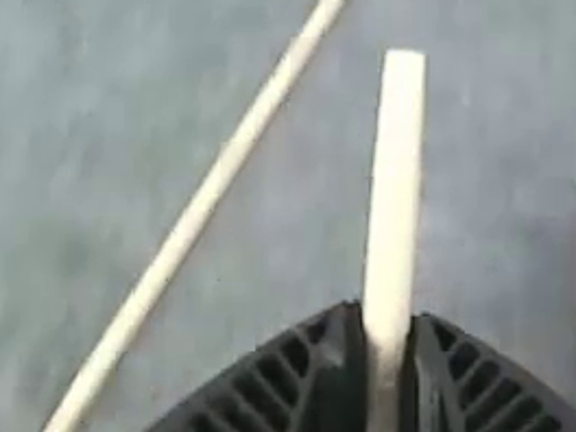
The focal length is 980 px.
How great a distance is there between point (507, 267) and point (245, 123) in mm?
94

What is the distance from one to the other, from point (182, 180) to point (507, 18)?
0.123 meters

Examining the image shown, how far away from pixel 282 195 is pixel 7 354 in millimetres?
87

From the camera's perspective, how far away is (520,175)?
0.304 meters

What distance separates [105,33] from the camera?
13.04 inches

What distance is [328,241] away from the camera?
297 millimetres

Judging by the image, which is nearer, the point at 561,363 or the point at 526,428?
the point at 526,428

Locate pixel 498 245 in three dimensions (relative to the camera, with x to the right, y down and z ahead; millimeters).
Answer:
(64, 9, 294)

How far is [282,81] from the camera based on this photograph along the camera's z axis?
0.321 metres

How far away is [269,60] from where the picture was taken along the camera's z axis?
326 mm

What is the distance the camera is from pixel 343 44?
32.8 centimetres

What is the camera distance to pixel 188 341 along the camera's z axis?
0.286 metres

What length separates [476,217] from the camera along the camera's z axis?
0.980 feet

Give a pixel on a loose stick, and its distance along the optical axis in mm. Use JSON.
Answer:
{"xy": [210, 199], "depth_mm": 304}

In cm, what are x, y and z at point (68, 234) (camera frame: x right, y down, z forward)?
(-6.3, 0.5, 30.1)

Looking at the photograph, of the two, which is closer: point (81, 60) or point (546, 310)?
point (546, 310)

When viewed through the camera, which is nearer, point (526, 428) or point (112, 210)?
point (526, 428)

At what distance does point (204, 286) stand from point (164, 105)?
0.206 ft

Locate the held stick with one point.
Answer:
(391, 153)
